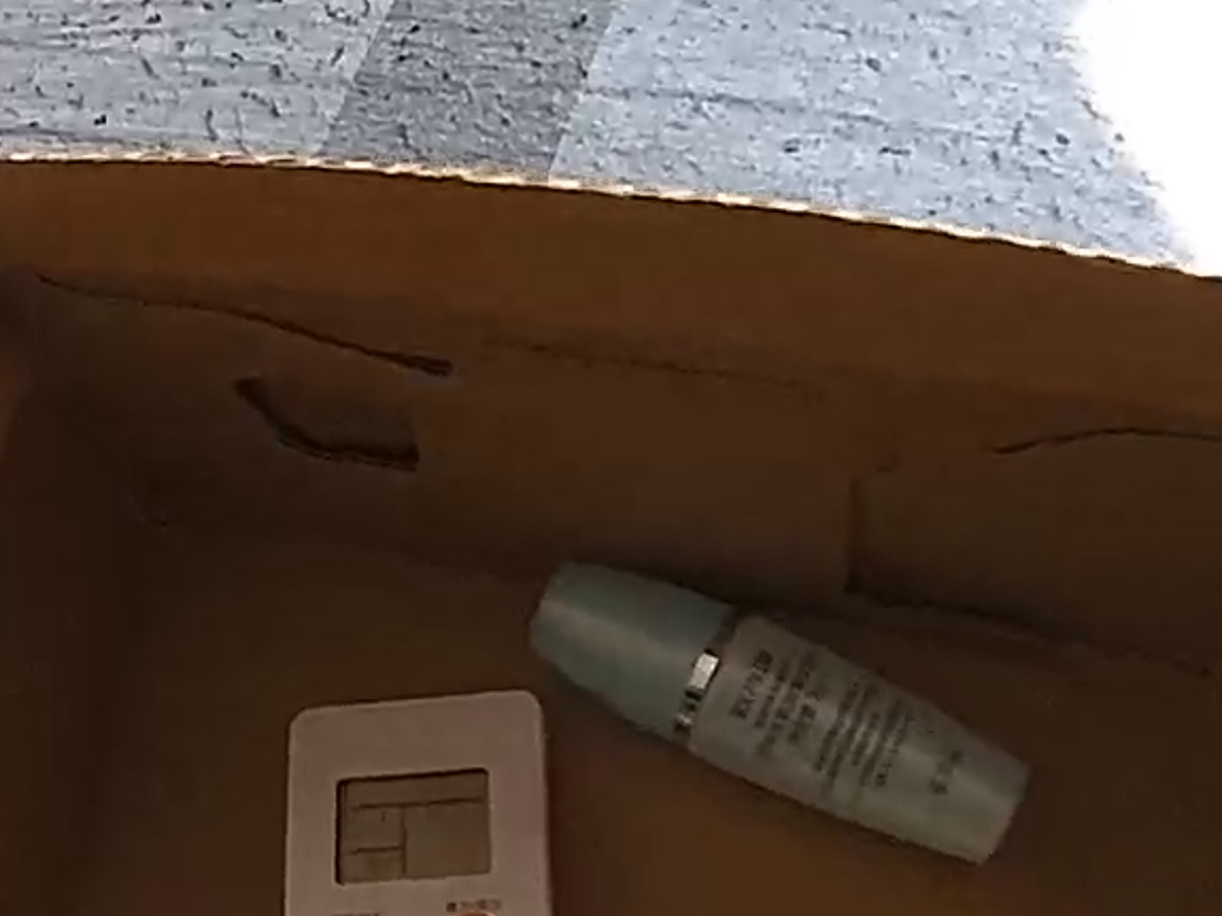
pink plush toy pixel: not in view
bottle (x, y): x=778, y=713
